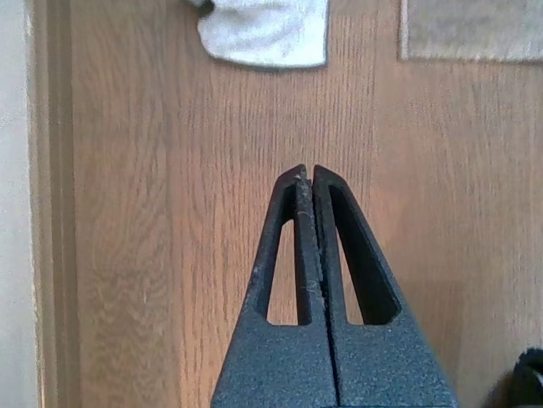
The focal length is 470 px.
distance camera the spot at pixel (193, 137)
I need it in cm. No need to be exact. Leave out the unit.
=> 57
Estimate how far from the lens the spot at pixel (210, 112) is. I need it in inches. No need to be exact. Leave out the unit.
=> 22
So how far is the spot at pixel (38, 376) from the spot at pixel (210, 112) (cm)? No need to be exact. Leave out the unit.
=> 36
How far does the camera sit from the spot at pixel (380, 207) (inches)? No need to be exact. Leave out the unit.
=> 23
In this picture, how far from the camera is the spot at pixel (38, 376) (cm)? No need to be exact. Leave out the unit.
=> 52
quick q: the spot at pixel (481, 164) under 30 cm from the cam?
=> no
